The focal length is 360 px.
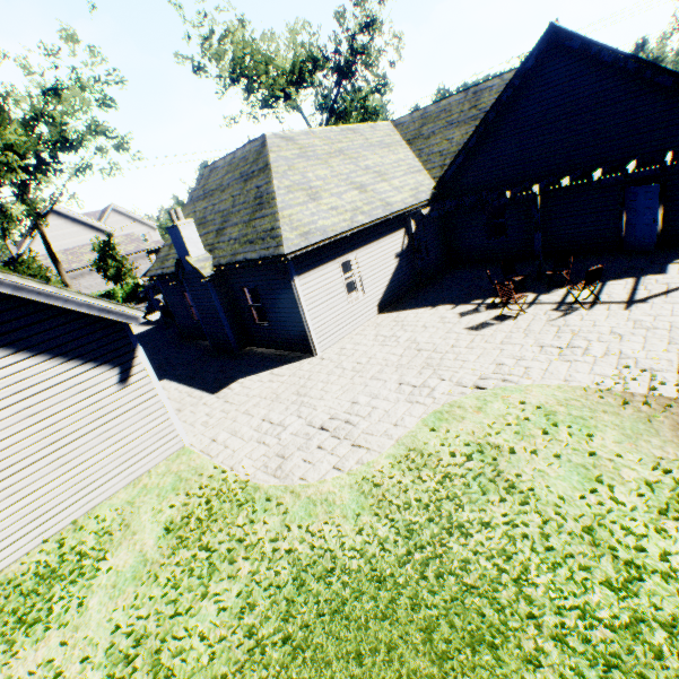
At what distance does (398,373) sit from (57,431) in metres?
7.55

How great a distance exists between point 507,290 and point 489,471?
6373 mm

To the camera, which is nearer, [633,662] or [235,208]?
[633,662]

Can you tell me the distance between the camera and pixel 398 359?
10220 mm

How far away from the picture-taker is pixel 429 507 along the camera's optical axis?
5408 mm

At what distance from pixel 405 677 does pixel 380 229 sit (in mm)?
13060

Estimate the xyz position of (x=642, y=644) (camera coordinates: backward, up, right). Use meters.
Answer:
(-3.39, -2.88, 2.86)

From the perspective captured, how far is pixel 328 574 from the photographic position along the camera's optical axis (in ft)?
15.7

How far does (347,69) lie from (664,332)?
33.9 meters

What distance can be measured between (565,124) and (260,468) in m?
15.5

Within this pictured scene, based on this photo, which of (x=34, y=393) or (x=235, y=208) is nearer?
(x=34, y=393)

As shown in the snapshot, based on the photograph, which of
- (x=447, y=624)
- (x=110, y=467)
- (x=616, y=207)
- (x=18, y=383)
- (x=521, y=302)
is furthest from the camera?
(x=616, y=207)

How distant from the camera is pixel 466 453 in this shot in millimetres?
6121

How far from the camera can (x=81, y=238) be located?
45.8m

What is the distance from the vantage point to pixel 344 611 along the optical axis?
430 cm

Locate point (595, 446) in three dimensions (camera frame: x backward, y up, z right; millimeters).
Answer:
(-5675, -1687, 4017)

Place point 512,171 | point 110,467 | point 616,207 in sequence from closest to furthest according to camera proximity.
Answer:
point 110,467 < point 616,207 < point 512,171

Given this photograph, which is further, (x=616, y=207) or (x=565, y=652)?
(x=616, y=207)

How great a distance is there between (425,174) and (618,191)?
804 cm

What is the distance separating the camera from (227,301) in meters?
14.0

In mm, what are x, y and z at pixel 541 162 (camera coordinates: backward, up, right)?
(-14261, 6864, 7840)

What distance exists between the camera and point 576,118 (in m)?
13.1

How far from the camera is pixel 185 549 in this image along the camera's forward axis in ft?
19.2
